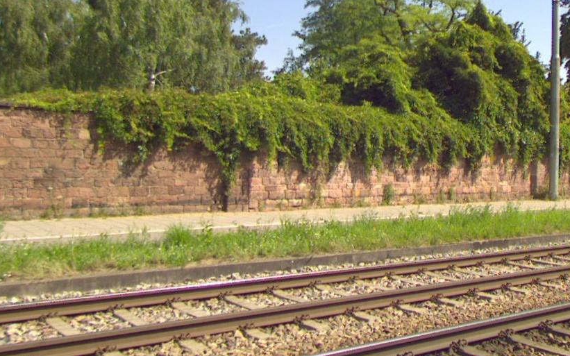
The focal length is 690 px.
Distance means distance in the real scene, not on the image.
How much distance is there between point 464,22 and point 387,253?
13.4 meters

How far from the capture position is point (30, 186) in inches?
529

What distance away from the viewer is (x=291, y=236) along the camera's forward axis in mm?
10436

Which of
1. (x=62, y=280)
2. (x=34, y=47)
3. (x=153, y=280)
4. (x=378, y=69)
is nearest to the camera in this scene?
(x=62, y=280)

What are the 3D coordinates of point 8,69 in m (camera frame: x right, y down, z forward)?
(-14.62, -5.58, 38.32)

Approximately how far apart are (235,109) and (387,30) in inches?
974

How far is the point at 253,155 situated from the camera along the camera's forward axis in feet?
52.7

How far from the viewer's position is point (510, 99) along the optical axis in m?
21.9

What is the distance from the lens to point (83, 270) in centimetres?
817

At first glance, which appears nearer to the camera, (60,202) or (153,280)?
(153,280)

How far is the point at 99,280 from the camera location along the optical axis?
26.5 ft

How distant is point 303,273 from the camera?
8.65 meters

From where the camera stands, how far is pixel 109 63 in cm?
3123

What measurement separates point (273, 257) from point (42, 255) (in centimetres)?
288

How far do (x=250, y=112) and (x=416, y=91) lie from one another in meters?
6.20

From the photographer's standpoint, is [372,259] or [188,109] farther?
[188,109]

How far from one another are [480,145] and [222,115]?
9.63 m

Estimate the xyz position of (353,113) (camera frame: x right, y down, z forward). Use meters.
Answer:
(1.82, -1.62, 17.86)

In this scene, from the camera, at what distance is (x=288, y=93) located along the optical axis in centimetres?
1807

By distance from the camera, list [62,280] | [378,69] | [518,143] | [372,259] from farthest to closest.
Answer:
[518,143], [378,69], [372,259], [62,280]

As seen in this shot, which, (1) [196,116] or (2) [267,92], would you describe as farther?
(2) [267,92]

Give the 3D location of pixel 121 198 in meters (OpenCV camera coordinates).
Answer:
(-3.29, 0.39, 14.40)

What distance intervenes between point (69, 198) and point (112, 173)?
3.11 feet
